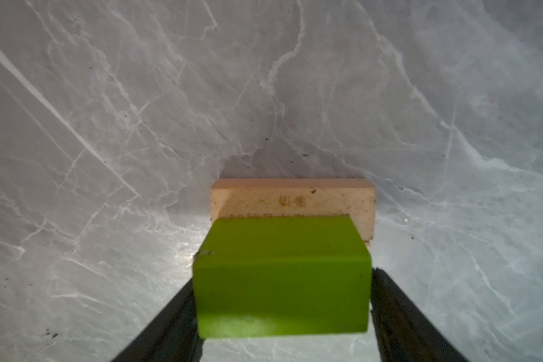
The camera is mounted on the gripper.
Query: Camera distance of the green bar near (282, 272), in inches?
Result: The green bar near (282, 272) sits about 3.1 inches away.
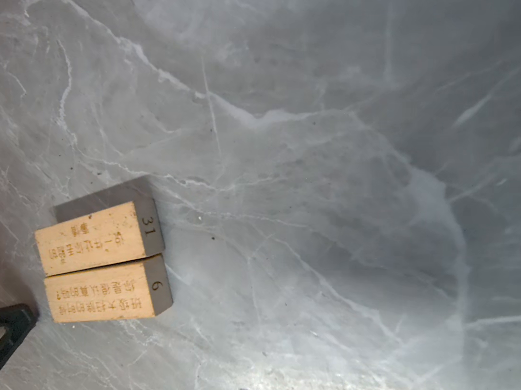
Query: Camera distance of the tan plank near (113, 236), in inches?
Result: The tan plank near (113, 236) sits about 5.9 inches away.
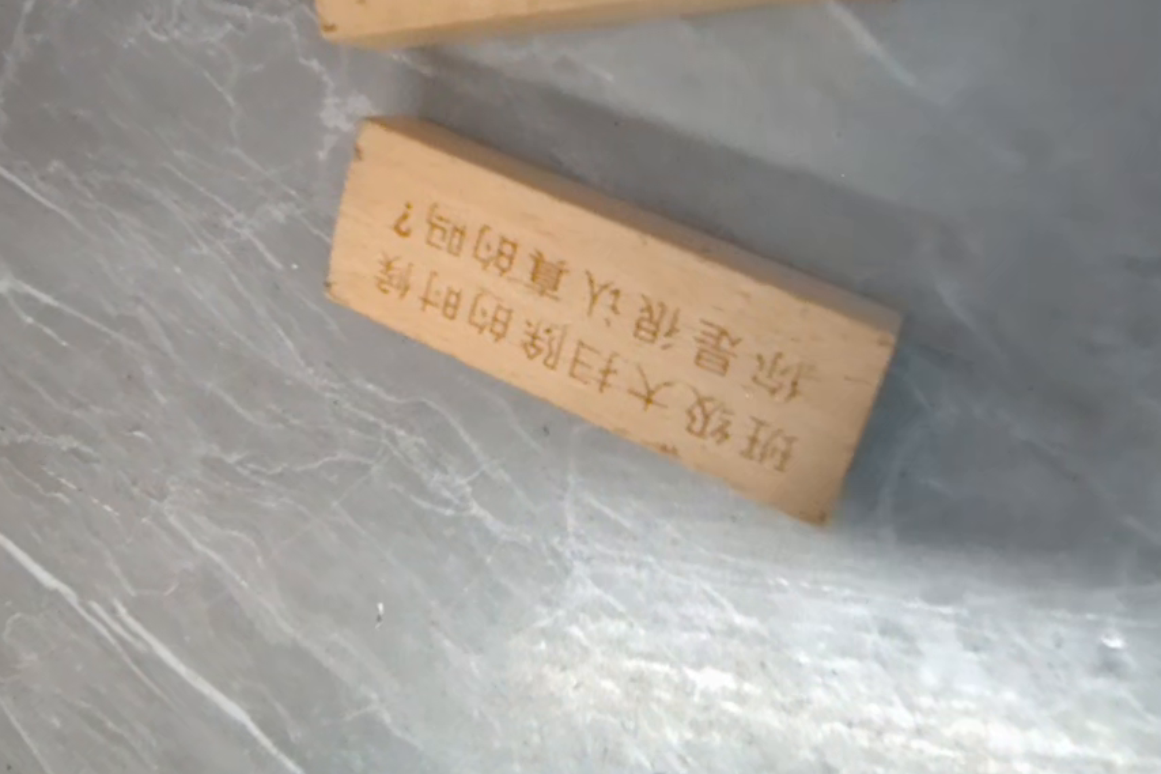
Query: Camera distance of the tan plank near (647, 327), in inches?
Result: The tan plank near (647, 327) sits about 4.5 inches away.
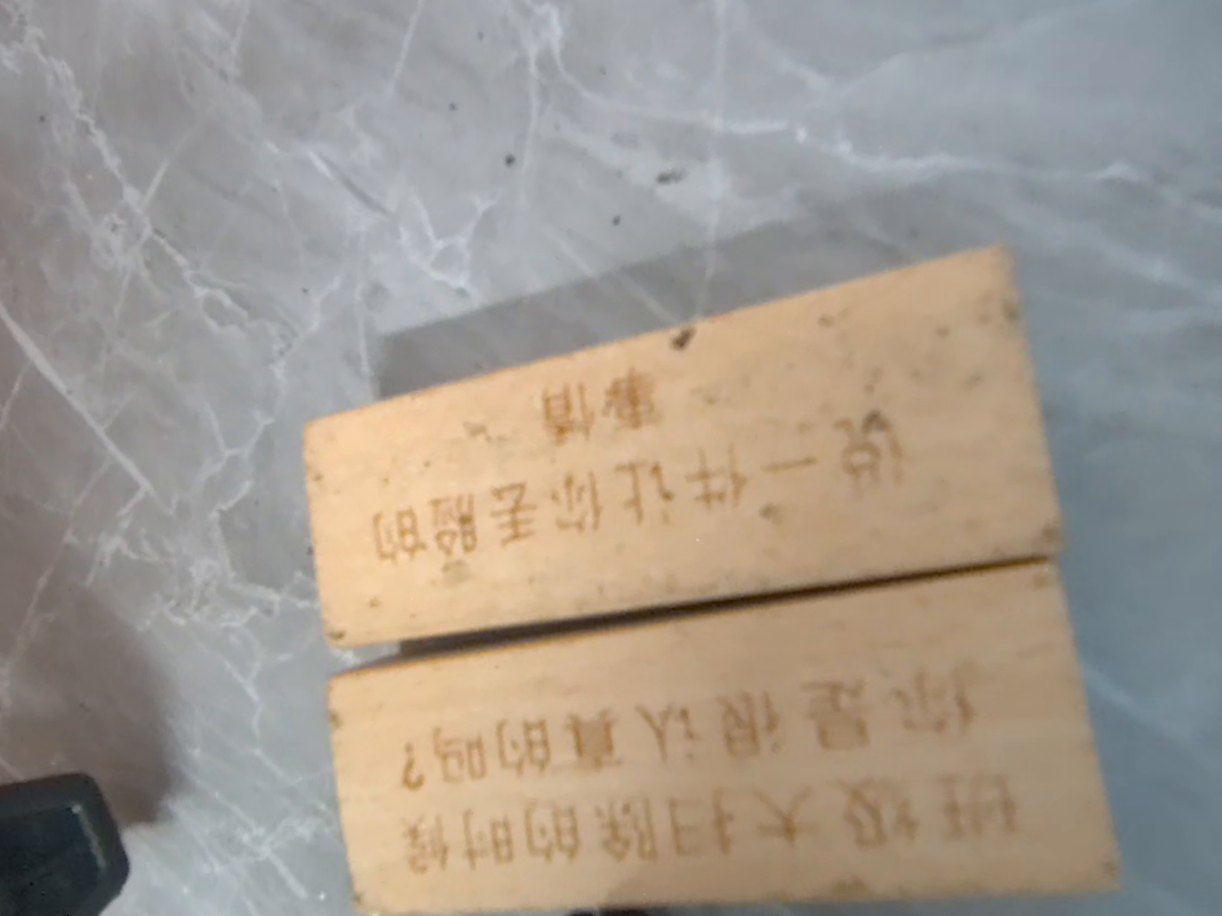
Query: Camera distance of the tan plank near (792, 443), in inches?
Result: The tan plank near (792, 443) sits about 3.1 inches away.
